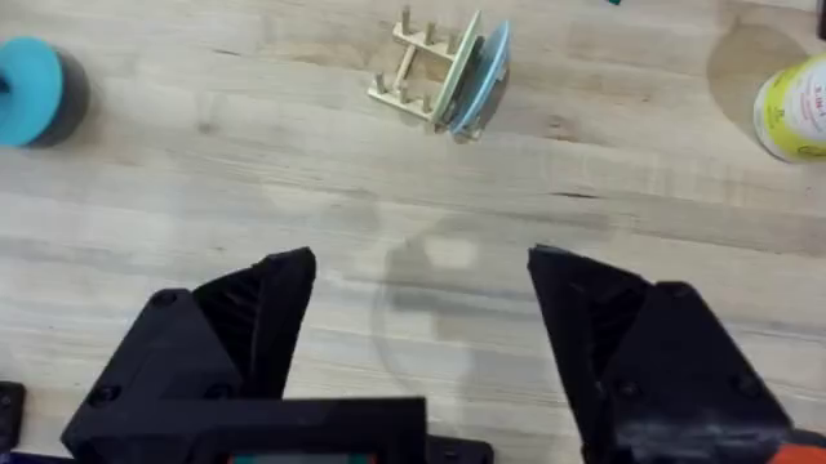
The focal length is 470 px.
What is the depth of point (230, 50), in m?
0.509
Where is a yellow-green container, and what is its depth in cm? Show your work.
Location: (794, 110)
Opposite edges: (789, 67), (789, 160)
Size in pixels = 160 - 67 = 93 px
Actual size ≈ 9.7 cm
Distance from the camera = focal length · actual size / size in pixels = 470 · 9.7 / 93 = 49.0 cm
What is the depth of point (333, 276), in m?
0.507
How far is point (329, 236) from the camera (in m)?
0.508
